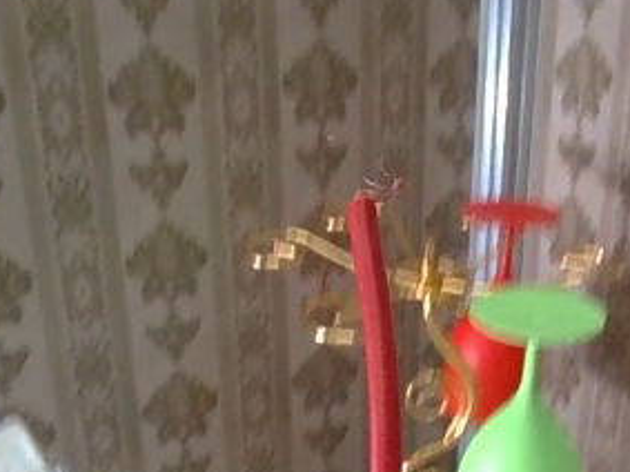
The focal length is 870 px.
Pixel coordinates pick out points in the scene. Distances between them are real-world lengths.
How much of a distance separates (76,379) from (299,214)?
0.233 metres

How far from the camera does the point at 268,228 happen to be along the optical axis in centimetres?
76.0

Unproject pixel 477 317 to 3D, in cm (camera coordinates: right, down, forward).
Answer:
(9.1, 4.5, 47.9)

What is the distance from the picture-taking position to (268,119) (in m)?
0.736

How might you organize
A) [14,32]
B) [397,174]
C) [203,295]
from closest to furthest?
1. [14,32]
2. [203,295]
3. [397,174]

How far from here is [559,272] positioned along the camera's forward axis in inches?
30.96

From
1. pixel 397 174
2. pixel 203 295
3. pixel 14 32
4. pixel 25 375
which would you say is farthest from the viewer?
pixel 397 174

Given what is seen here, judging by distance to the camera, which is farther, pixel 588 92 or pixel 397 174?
pixel 397 174

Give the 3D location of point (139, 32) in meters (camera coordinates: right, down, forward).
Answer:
(-0.129, -0.149, 0.677)

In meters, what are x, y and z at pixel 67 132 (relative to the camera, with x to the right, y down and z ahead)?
(-0.183, -0.075, 0.672)

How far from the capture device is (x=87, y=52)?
0.665m

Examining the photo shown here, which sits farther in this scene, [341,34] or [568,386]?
[568,386]

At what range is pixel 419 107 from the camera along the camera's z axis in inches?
31.16

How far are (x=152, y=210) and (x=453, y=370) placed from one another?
272 millimetres

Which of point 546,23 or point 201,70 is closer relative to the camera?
point 201,70

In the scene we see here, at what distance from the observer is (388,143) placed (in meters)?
0.787

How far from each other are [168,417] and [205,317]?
0.096 m

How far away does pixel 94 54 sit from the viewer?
667 millimetres

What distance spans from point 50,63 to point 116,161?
84 mm

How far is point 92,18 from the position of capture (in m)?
0.660

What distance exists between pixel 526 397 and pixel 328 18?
1.244 ft

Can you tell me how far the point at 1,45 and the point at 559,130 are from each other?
1.503 ft

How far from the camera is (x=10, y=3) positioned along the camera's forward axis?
63.6 centimetres
